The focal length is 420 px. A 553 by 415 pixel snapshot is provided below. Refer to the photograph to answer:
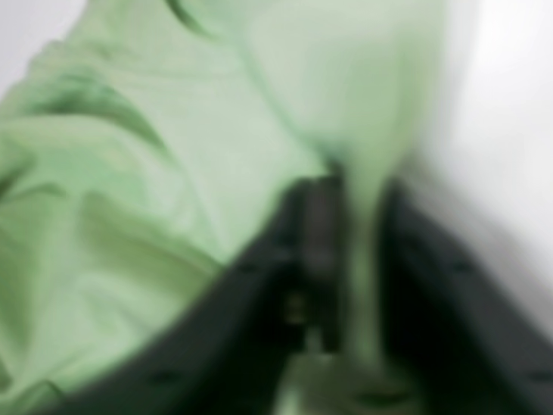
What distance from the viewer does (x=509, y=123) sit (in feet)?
0.32

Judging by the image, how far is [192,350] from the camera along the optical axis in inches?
2.63

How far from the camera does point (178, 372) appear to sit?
6.2cm

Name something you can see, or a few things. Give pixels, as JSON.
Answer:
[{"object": "T-shirt", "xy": [100, 219]}]

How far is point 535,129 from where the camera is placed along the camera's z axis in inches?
3.68
